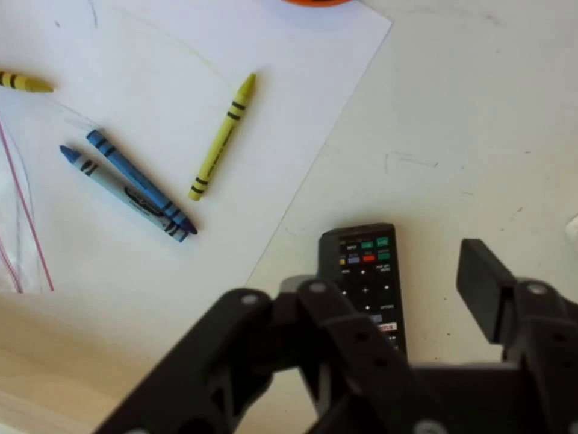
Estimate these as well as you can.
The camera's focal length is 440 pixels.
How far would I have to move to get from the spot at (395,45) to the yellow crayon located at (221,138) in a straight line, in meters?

about 0.111 m

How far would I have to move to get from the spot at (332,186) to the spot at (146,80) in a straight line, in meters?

about 0.124 m

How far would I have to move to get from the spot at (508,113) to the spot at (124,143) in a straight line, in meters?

about 0.228 m

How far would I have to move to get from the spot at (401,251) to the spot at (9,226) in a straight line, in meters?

about 0.258 m

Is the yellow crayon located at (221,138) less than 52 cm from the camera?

yes

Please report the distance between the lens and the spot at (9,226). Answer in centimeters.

about 30.1 cm

